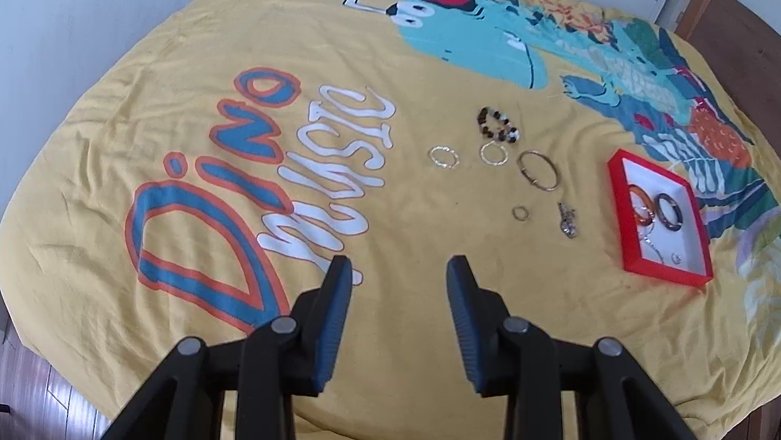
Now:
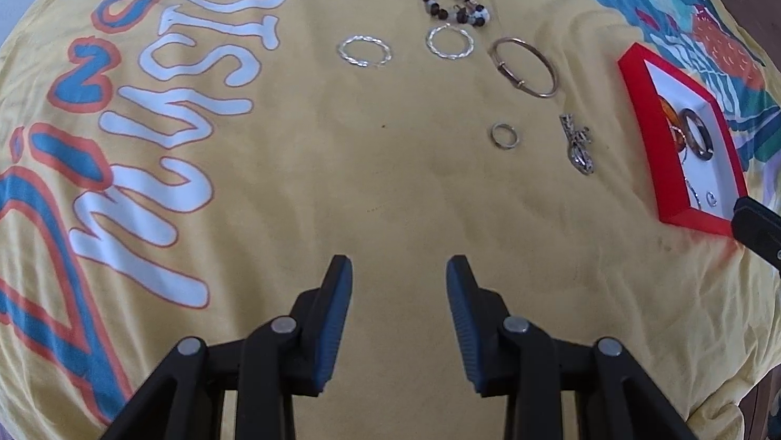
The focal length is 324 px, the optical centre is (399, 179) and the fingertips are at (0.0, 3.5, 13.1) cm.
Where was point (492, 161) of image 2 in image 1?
[513, 227]
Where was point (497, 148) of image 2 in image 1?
[516, 220]
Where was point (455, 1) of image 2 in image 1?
[498, 124]
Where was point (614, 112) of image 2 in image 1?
[596, 199]
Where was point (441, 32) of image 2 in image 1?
[488, 147]
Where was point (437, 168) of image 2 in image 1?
[483, 229]
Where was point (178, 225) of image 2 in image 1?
[344, 241]
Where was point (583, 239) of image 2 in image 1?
[565, 275]
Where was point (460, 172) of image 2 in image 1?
[495, 232]
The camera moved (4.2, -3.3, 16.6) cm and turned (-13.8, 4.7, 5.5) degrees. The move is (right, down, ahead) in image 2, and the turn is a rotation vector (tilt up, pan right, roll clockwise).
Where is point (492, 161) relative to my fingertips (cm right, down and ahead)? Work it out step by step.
Match in image 1: (513, 227)
Lens distortion: too large to triangulate
Estimated depth ~ 20.9 cm
Right of the camera ~ 6.2 cm
Down from the camera ~ -1.2 cm
From the fingertips = (right, down, depth) - fingertips = (6.2, -1.2, 20.9) - (0.0, 3.5, 13.1) = (6.2, -4.7, 7.8) cm
Would the fingertips close on that exact spot? no
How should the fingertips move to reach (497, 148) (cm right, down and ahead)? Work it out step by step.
Match in image 1: (516, 220)
Lens distortion: too large to triangulate
Estimated depth ~ 21.5 cm
Right of the camera ~ 6.7 cm
Down from the camera ~ -2.2 cm
From the fingertips = (right, down, depth) - fingertips = (6.7, -2.2, 21.5) - (0.0, 3.5, 13.1) = (6.7, -5.7, 8.4) cm
Would the fingertips close on that exact spot? no
